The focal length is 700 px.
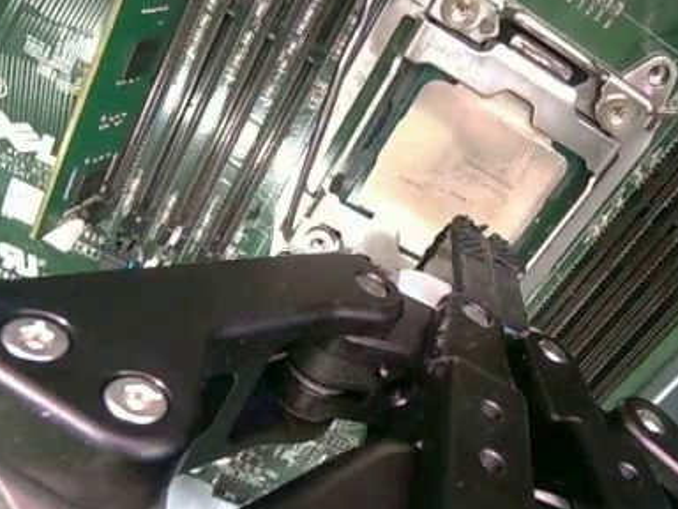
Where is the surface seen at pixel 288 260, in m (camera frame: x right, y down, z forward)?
(-0.007, 0.001, 0.110)

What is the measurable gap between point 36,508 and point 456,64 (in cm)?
13.2

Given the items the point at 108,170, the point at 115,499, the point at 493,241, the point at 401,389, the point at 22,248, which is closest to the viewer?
the point at 115,499

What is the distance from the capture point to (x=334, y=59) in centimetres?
17.3

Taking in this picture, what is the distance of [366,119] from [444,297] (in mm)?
66

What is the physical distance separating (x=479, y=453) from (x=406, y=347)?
3.5cm

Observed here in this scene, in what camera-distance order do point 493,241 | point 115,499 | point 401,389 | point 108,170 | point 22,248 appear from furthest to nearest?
point 22,248 > point 108,170 > point 493,241 > point 401,389 > point 115,499

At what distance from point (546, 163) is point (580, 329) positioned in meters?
0.057

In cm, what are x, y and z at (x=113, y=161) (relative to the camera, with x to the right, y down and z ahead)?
(-5.5, -2.3, 18.2)

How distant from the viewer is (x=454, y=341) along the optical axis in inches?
4.24

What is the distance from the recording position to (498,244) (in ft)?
0.527

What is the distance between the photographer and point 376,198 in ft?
0.600

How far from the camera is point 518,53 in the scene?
16.4cm

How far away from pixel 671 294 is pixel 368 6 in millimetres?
117

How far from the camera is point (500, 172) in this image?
0.176m

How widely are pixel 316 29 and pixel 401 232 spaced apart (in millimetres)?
54

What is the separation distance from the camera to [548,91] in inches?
6.58

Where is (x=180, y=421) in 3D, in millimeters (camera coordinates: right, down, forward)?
(-16, 17, 71)

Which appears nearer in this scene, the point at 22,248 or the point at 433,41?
the point at 433,41

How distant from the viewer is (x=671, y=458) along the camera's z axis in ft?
0.339

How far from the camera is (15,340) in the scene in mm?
71

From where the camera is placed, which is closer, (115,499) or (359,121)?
(115,499)

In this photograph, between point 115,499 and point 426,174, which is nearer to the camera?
point 115,499
